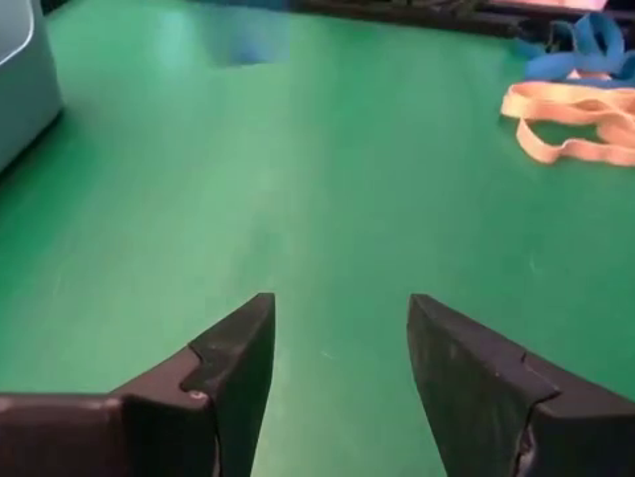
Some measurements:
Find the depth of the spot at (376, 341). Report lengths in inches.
9.7 in

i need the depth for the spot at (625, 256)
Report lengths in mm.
303 mm

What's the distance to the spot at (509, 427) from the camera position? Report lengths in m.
0.062 m

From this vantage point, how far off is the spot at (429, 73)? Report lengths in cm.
45.9 cm

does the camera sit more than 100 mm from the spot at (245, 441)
No

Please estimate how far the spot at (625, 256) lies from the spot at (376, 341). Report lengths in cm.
19.1 cm

